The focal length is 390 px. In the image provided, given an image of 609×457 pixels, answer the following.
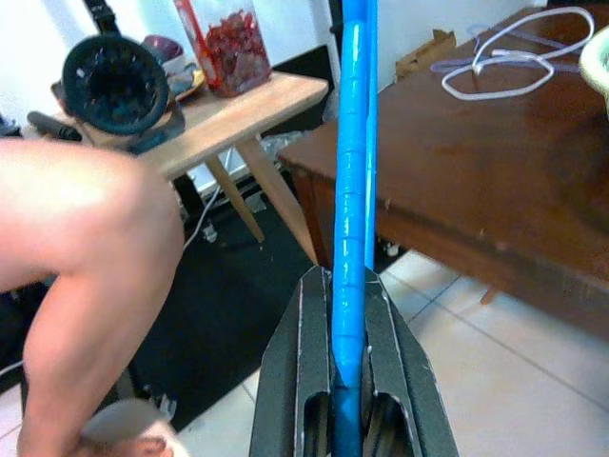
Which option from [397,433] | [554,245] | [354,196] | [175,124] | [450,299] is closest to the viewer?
[397,433]

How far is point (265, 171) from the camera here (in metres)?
0.854

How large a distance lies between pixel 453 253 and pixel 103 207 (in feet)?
1.105

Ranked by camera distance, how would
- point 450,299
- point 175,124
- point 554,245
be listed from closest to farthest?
1. point 554,245
2. point 175,124
3. point 450,299

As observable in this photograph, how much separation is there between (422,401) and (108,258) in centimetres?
33.1

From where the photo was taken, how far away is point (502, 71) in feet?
2.108

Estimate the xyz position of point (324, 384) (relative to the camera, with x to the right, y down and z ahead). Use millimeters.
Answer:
(3, 27, 66)

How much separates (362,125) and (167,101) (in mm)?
727

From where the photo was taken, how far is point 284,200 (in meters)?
0.912

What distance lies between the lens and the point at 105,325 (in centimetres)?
36.2

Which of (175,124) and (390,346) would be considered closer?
(390,346)

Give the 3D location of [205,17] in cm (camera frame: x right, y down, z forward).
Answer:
(-19.6, -40.4, 74.4)

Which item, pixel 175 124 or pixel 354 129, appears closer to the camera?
pixel 354 129

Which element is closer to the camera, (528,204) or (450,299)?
(528,204)

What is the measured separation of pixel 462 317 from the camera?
3.944 ft

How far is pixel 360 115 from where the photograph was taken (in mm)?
98

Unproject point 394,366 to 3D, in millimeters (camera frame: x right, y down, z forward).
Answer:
(16, 26, 70)

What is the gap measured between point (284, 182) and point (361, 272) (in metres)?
0.825

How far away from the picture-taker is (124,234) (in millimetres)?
333

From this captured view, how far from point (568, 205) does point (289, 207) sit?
0.632 meters

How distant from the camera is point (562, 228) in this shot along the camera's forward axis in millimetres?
348

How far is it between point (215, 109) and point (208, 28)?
6.17 inches

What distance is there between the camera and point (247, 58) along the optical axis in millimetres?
803
